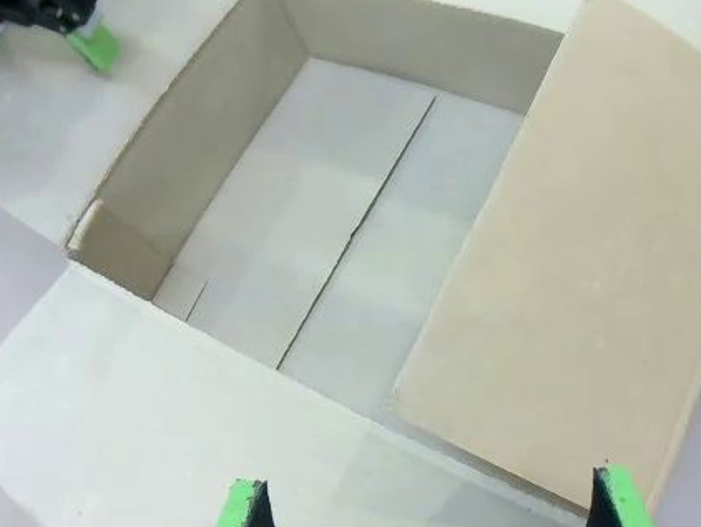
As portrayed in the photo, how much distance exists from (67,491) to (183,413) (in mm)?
70

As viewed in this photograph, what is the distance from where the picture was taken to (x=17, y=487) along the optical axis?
0.813 ft

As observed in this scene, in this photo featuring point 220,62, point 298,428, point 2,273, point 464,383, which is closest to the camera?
point 464,383

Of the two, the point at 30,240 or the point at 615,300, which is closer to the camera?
the point at 615,300

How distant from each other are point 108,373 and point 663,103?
1.012 ft

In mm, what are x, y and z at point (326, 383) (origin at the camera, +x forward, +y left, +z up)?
(372, 16, -75)

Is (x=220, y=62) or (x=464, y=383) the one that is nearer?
(x=464, y=383)

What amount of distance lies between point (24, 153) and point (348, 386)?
10.06 inches

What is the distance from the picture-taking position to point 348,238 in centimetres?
41.1

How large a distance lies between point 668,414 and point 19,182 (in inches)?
14.94

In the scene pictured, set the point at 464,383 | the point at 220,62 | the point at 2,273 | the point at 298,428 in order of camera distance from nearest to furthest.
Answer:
the point at 464,383, the point at 298,428, the point at 220,62, the point at 2,273

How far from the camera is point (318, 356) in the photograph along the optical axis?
38.2cm

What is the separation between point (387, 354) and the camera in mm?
370

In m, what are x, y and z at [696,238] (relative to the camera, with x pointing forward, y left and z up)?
(0.240, -0.156, 0.014)

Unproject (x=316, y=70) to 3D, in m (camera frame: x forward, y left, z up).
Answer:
(0.484, 0.030, 0.161)

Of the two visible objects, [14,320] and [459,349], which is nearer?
[459,349]

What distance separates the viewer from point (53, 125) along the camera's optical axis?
345 mm

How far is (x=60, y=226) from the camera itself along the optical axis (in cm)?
34.2

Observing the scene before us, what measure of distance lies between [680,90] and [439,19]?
0.172 metres

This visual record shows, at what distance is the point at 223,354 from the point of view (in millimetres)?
292

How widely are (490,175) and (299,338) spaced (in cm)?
17.1

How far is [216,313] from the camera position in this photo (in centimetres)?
41.4

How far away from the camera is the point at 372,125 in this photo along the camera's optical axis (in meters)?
0.446
